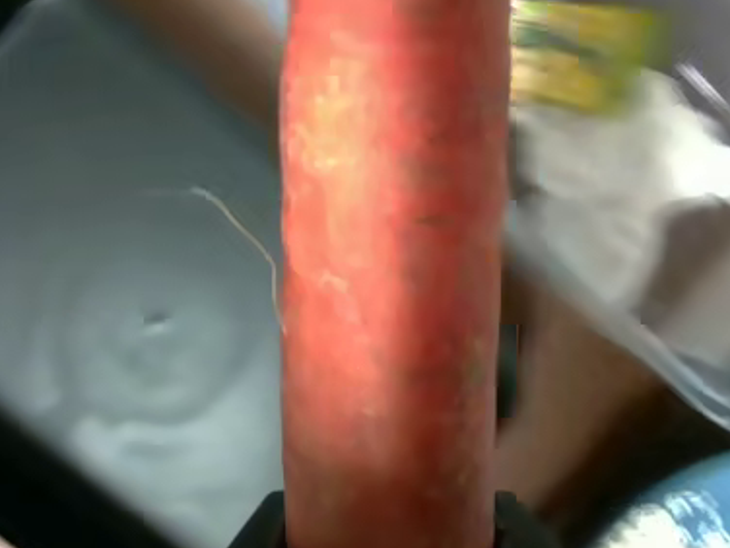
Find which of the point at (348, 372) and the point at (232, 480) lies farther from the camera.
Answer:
the point at (232, 480)
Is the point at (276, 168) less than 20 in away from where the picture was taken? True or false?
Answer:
true
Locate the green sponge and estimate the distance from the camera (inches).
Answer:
I'd need a view that shows the green sponge, and this one doesn't.
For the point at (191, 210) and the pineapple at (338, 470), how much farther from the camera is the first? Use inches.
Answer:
This photo doesn't show any pineapple.
